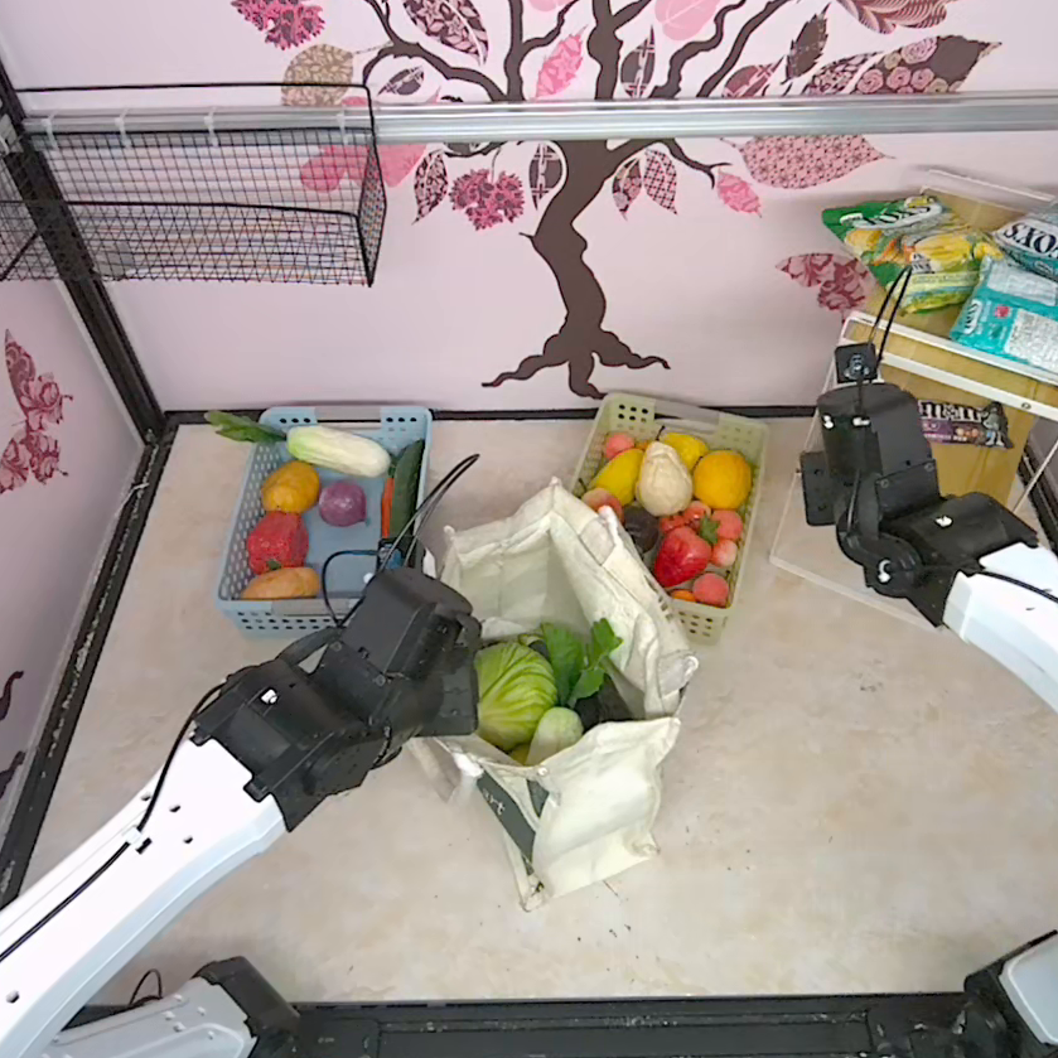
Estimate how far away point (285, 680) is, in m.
0.524
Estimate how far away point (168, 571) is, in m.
1.062
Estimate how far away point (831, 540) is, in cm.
110.5
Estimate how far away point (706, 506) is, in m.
1.087
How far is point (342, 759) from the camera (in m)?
0.506
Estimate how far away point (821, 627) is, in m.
1.037
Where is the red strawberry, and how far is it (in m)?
(682, 555), 1.037 m
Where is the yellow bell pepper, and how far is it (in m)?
(294, 487), 1.082 m
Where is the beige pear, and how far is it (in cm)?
(665, 489), 105.1 cm
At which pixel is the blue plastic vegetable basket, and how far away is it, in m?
(323, 506), 1.094 m
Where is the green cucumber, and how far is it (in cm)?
(405, 479), 107.0 cm
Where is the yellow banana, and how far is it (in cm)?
(618, 476), 109.6 cm
